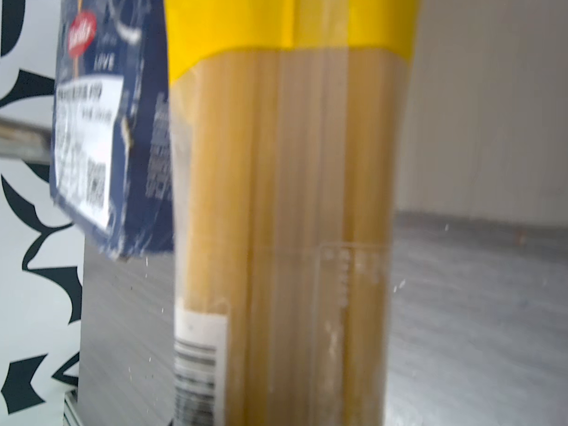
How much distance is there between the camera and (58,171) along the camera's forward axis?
0.206m

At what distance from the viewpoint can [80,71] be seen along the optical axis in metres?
0.161

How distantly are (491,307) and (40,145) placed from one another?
0.315 metres

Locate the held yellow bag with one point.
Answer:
(293, 237)

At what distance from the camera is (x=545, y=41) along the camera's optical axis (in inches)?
5.69

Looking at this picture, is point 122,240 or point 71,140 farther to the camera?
point 71,140

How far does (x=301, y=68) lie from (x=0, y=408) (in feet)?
2.614

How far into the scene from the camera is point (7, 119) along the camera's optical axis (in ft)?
0.737

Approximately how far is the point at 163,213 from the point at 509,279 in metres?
0.171

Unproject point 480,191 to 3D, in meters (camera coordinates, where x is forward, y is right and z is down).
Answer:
(0.163, 0.101, -0.010)

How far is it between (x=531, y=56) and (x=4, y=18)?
27.39 inches

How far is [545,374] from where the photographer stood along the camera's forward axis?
14.5 centimetres

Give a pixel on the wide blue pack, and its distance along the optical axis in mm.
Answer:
(105, 117), 140 mm

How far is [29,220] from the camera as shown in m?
0.546

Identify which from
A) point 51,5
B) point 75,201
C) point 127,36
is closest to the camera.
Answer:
point 127,36

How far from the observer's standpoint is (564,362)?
14.1cm

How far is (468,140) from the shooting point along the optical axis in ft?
0.544

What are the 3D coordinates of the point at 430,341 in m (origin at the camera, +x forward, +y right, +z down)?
(0.177, 0.084, 0.069)

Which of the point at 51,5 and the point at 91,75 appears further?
the point at 51,5
